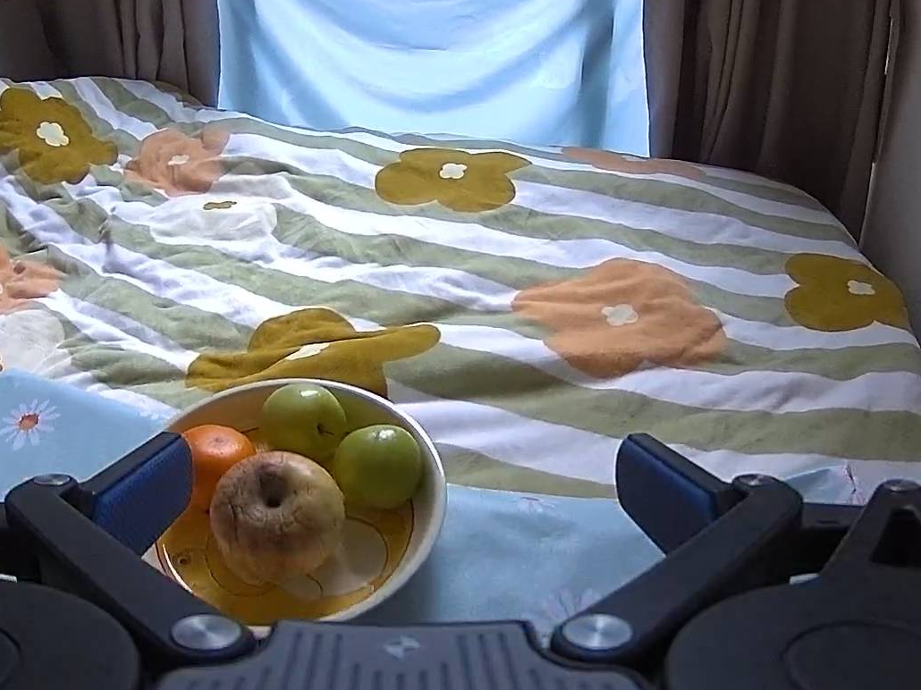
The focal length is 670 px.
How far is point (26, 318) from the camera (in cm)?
87.6
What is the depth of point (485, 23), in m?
1.496
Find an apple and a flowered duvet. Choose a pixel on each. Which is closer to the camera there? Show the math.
Apple: pixel (379, 459), depth ≈ 37.7 cm
Flowered duvet: pixel (130, 242), depth ≈ 108.1 cm
Comparison: 37.7 < 108.1
Closer: apple
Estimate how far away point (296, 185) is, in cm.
119.1
